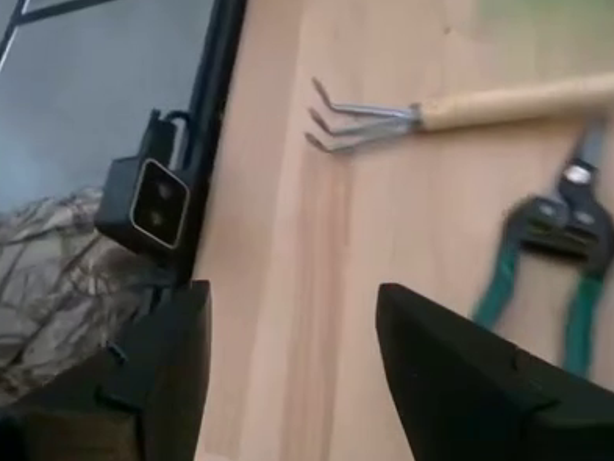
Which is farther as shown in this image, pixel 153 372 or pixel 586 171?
pixel 586 171

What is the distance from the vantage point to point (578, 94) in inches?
9.94

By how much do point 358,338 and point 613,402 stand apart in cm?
19.4

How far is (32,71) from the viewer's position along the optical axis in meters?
1.869

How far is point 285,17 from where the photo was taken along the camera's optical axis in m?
0.362

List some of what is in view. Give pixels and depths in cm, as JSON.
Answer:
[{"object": "shears", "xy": [599, 238], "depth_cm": 23.6}]

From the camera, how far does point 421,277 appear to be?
0.259 m

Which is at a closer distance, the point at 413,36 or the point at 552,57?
the point at 552,57

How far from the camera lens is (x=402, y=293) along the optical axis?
103 mm

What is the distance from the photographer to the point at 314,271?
0.279 metres

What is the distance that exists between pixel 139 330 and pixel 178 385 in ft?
0.035

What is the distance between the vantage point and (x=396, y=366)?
98mm

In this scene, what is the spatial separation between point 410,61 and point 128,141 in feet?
4.524

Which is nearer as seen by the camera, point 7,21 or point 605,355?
point 605,355

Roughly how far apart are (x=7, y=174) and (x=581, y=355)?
1885 millimetres

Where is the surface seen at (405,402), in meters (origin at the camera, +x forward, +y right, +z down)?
(0.095, 0.018, 0.031)

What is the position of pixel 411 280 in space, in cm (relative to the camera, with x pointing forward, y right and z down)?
(26.0, 5.1, 2.5)

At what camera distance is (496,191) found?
26.4 cm
